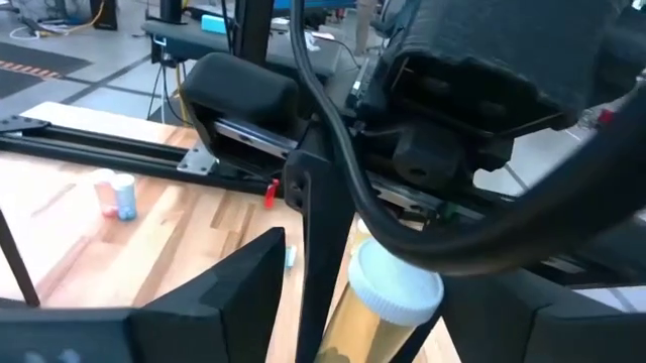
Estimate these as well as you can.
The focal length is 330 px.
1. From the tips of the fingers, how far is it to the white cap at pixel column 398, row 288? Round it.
3 centimetres
